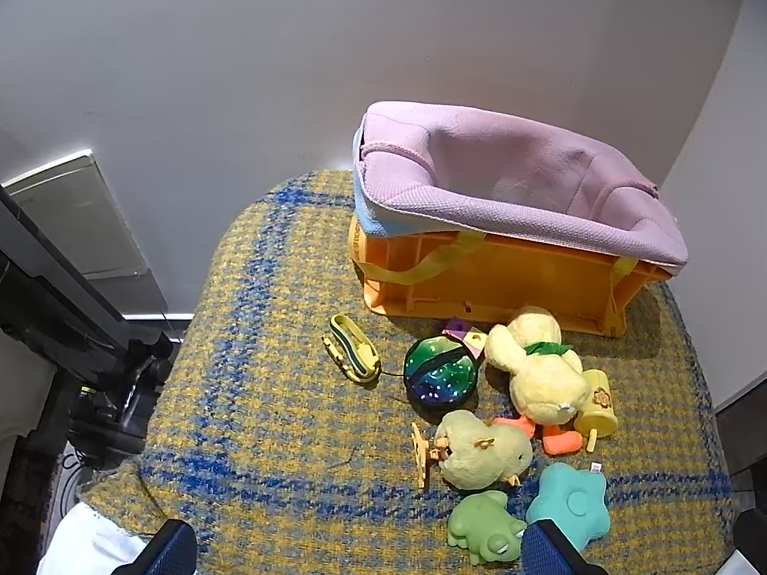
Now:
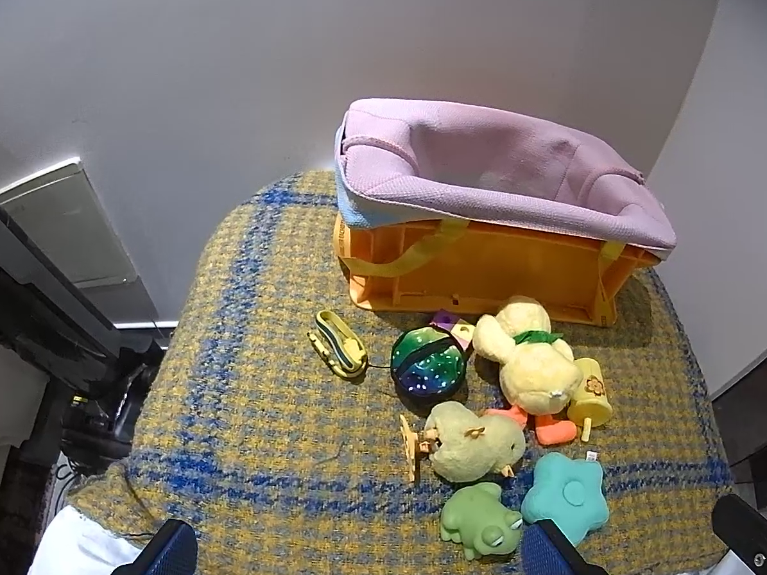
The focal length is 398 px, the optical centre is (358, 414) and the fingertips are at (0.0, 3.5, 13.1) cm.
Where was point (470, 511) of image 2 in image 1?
[477, 519]
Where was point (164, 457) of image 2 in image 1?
[178, 457]
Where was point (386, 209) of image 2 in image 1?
[405, 220]
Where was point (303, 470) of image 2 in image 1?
[315, 474]
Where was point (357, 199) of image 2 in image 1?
[376, 208]
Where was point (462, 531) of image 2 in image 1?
[469, 537]
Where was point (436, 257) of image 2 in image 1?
[451, 267]
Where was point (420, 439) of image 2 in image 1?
[430, 447]
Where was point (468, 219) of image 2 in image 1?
[485, 231]
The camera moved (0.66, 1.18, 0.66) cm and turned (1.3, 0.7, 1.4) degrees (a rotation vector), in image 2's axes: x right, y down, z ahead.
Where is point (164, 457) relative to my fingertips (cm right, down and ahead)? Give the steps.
Same point in image 1: (178, 457)
Lens distortion: noticeable, but triangulation still works here
Corrected for the turn = (178, 457) rotated by (-1.3, -0.7, -1.4) degrees = (173, 471)
Shift in y = 471 - 457 = 14 px
Pixels from centre = 471 - 414 = 57 px
Depth = (focal length * move down - pixels from centre * move ahead) / shift = (398 * 1.18 - 57 * 0.66) / 14 = (469.64 - 37.62) / 14 = 432.02 / 14 = 30.9 cm
Right of the camera ~ -16.6 cm
Down from the camera ~ 3.6 cm
From the fingertips = (right, down, depth) - fingertips = (-16.6, 3.6, 30.9) - (0.0, 3.5, 13.1) = (-16.6, 0.1, 17.8) cm
Would the fingertips close on that exact spot? no
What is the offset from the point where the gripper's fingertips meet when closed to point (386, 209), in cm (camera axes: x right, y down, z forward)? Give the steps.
Same point in image 1: (405, 220)
Lens distortion: too large to triangulate
Estimated depth ~ 25.3 cm
Right of the camera ~ 2.0 cm
Down from the camera ~ -14.4 cm
From the fingertips = (right, down, depth) - fingertips = (2.0, -14.4, 25.3) - (0.0, 3.5, 13.1) = (2.0, -17.9, 12.2) cm
Would the fingertips close on that exact spot? no
